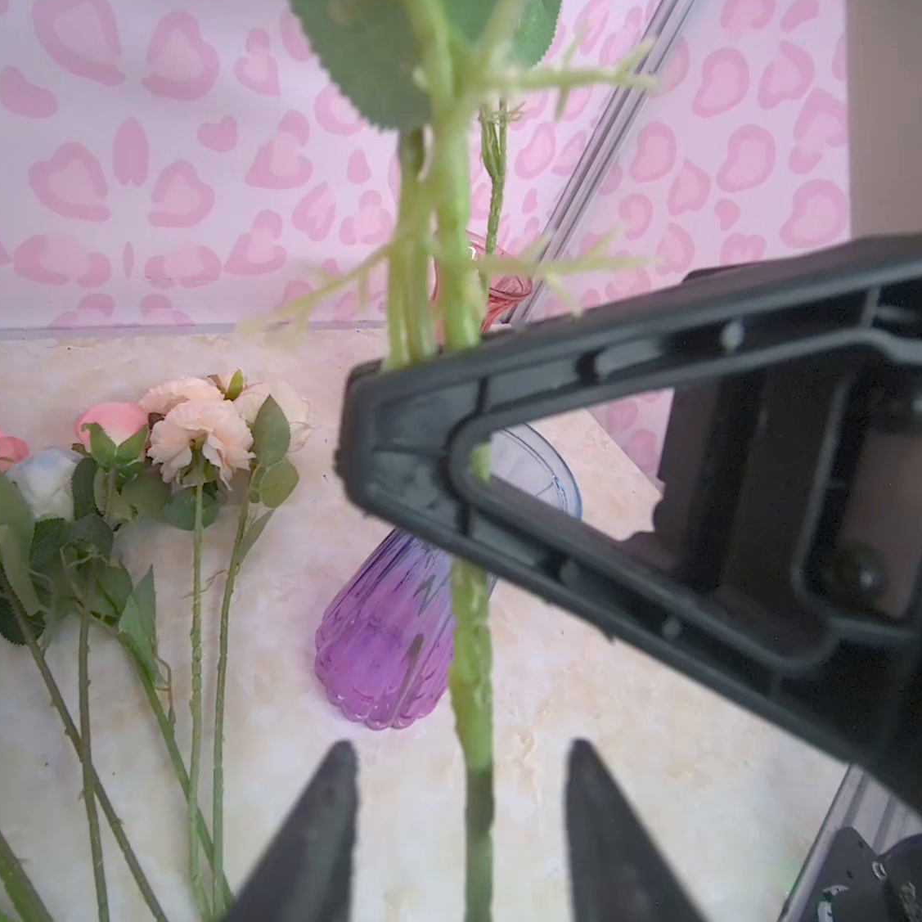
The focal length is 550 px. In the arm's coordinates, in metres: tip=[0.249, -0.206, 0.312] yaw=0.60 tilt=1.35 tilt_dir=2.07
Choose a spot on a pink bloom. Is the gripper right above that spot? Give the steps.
Pink bloom: at (121, 418)
Going straight down, the gripper lands at: (453, 774)
Offset right in the picture ≈ -0.173 m
Offset up in the picture ≈ 0.310 m
Picture right, in the arm's axes = (cos(yaw), sin(yaw)) = (cos(0.60), sin(0.60)) = (0.825, 0.565)
Picture up, in the arm's axes = (-sin(yaw), cos(yaw)) = (-0.565, 0.825)
Move = offset right * picture right + offset up * picture up = -0.173 * (0.825, 0.565) + 0.310 * (-0.565, 0.825) = (-0.318, 0.158) m
Target = tip + move = (0.249, -0.206) + (-0.318, 0.158) = (-0.069, -0.048) m
Length of the move = sqrt((-0.318)^2 + 0.158^2) = 0.355 m
Lined up (within 0.02 m)? 0.355 >= 0.02, so no
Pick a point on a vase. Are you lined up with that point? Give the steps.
Vase: at (383, 636)
Going straight down, the gripper lands at: (453, 774)
Offset right in the picture ≈ 0.041 m (as if seen from straight overhead; perspective puts the point's pixel left of the landing spot)
Offset up in the picture ≈ 0.156 m
Picture right, in the arm's axes = (cos(yaw), sin(yaw)) = (cos(0.60), sin(0.60)) = (0.825, 0.565)
Picture up, in the arm's axes = (-sin(yaw), cos(yaw)) = (-0.565, 0.825)
Move = offset right * picture right + offset up * picture up = 0.041 * (0.825, 0.565) + 0.156 * (-0.565, 0.825) = (-0.054, 0.152) m
Target = tip + move = (0.249, -0.206) + (-0.054, 0.152) = (0.195, -0.054) m
Length of the move = sqrt((-0.054)^2 + 0.152^2) = 0.161 m
Lined up (within 0.02 m)? 0.161 >= 0.02, so no
